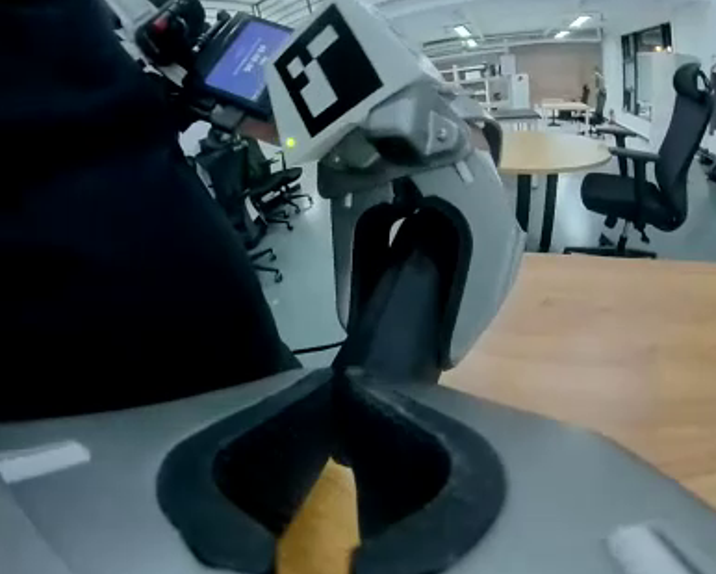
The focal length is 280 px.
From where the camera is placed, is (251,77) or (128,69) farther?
(251,77)

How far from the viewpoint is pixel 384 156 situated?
0.433 ft

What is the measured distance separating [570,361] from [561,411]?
0.091 metres

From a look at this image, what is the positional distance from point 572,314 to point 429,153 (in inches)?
19.31

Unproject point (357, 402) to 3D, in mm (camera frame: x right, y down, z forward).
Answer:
(0, 43, 103)

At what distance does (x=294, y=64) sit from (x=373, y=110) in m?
0.052

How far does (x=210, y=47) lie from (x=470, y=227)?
0.285m

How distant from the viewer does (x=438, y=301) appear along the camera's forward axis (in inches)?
5.81

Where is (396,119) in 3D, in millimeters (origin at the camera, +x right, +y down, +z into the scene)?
(17, -71, 106)

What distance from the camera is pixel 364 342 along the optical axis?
0.443 ft

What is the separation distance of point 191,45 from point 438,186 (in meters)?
0.275

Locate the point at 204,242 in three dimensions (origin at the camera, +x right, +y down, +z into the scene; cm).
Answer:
(-12.4, -3.3, 20.8)

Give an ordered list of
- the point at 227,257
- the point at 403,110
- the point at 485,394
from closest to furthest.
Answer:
the point at 403,110, the point at 227,257, the point at 485,394

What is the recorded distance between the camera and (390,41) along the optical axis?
0.298ft

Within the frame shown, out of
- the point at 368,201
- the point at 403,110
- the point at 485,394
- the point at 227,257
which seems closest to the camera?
the point at 403,110

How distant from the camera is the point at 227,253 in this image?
0.744 ft

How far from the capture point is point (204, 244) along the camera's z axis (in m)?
0.208

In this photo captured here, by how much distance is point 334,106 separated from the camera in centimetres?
11.5

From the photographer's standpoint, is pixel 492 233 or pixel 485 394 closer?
pixel 492 233

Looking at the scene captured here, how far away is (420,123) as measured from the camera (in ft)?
0.353

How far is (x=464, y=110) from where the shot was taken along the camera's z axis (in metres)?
0.118

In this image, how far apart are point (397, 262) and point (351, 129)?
0.076m

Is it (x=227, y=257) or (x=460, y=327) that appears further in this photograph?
(x=227, y=257)
